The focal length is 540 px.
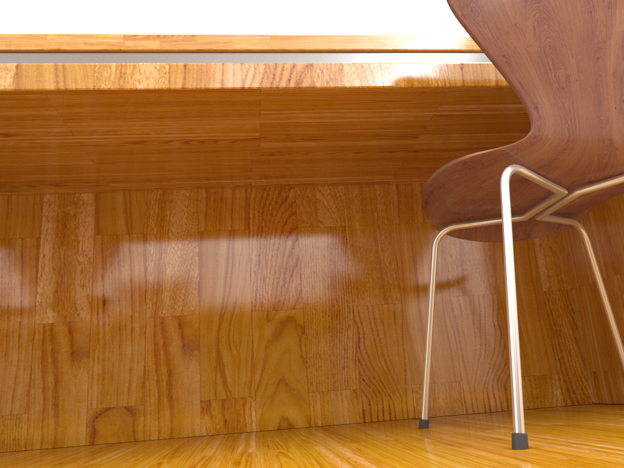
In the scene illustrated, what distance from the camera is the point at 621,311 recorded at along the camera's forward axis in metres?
1.14

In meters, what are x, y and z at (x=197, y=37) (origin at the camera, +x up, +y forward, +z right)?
(0.53, 1.46, -0.31)

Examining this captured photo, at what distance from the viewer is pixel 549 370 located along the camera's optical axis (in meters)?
1.26

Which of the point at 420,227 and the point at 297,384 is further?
the point at 420,227

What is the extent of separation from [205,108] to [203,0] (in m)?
4.09

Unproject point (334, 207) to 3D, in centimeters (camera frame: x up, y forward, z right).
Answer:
(6, 132, 5)

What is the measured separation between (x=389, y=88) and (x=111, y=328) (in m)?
0.78

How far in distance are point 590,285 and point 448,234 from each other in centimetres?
46

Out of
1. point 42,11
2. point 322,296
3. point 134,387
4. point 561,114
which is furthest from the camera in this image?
point 42,11

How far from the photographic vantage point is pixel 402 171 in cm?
128

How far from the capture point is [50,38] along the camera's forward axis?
1413 mm

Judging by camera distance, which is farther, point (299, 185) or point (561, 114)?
point (299, 185)

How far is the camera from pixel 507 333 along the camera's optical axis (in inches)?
50.2

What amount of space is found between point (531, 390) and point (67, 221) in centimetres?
114

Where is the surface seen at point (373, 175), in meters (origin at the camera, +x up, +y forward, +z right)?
(0.14, 1.29, 0.15)

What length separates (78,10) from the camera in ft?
15.6

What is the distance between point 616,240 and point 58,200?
1.24 m

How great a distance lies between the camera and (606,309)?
39.8 inches

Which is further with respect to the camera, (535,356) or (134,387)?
(535,356)

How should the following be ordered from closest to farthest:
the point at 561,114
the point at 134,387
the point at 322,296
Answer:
the point at 561,114 → the point at 134,387 → the point at 322,296

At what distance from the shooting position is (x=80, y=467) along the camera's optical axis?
73 centimetres

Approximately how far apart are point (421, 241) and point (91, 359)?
2.63 ft

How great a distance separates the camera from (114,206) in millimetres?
1266
